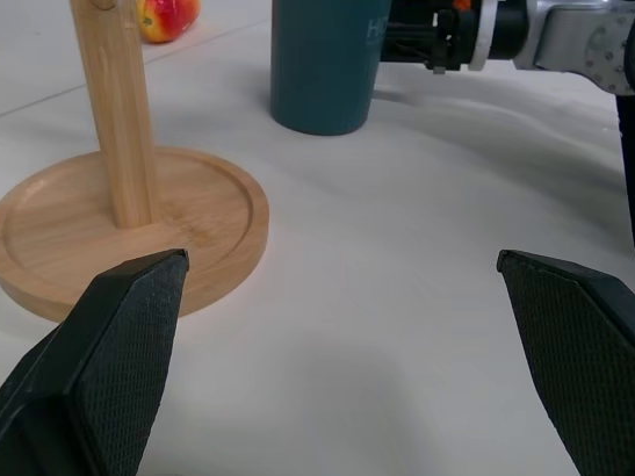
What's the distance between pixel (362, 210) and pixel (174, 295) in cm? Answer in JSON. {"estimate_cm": 17.6}
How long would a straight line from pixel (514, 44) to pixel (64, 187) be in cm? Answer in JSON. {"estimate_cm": 31.8}
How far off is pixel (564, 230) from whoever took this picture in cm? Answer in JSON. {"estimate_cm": 26.8}
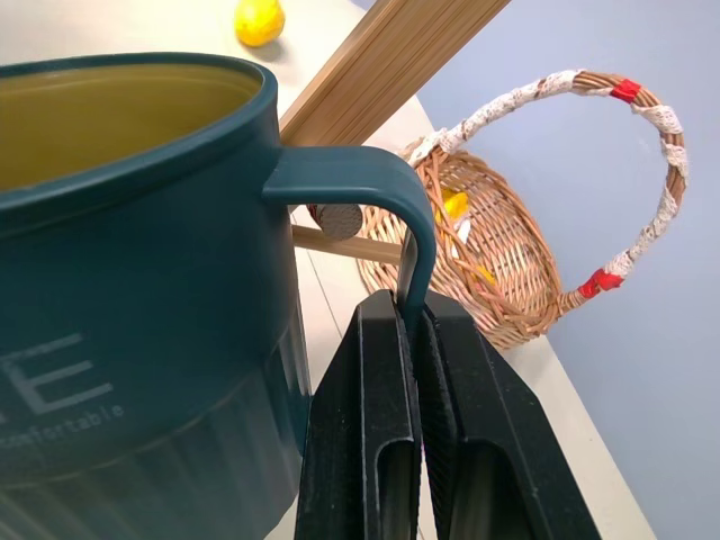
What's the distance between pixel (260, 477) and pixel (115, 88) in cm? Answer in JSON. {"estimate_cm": 9.7}
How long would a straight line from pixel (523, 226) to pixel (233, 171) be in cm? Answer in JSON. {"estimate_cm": 40.5}
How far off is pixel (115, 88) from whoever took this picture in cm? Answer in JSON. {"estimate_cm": 10.4}
